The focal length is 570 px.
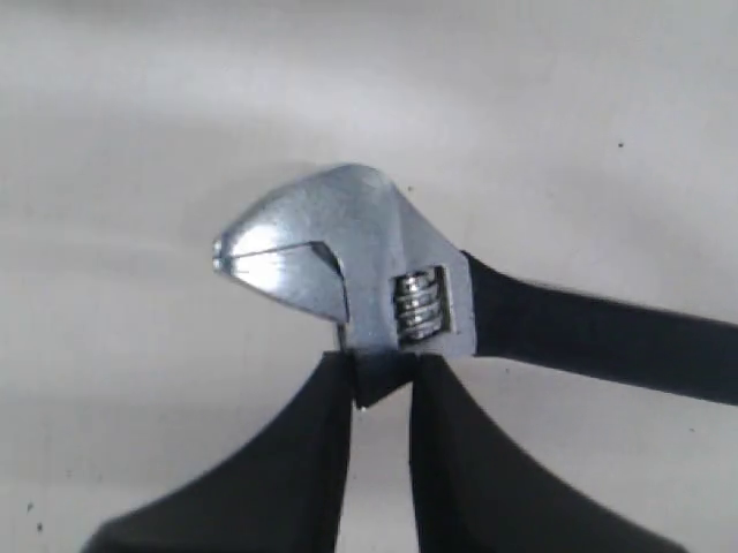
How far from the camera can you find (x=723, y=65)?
0.594ft

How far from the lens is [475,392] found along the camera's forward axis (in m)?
0.181

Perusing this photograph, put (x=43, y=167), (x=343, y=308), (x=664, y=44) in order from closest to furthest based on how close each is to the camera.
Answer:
(x=343, y=308), (x=43, y=167), (x=664, y=44)

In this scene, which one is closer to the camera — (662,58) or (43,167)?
(43,167)

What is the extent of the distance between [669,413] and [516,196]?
100 mm

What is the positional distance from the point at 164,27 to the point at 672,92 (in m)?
0.149

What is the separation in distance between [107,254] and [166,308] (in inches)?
0.80

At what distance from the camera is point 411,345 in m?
0.119

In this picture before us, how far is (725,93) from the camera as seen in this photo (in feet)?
0.602

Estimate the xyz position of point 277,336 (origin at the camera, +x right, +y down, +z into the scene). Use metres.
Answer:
(-0.026, 0.024, 0.162)

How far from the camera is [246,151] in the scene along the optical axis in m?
0.149

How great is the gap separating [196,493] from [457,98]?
12.7 cm

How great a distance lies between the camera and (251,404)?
0.539ft

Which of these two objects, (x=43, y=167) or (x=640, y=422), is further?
(x=640, y=422)

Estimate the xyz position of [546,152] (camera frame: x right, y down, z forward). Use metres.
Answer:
(0.053, -0.030, 0.171)

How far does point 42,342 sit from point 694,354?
177mm

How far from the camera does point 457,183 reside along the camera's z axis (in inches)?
6.52

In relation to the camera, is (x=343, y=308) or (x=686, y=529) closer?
(x=343, y=308)

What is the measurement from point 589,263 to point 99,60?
150 millimetres

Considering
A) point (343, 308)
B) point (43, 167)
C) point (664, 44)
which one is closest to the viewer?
point (343, 308)

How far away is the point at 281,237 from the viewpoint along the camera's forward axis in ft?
0.345

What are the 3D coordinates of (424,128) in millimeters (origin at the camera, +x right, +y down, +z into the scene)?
(16, -35, 159)

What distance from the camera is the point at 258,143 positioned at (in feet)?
0.489
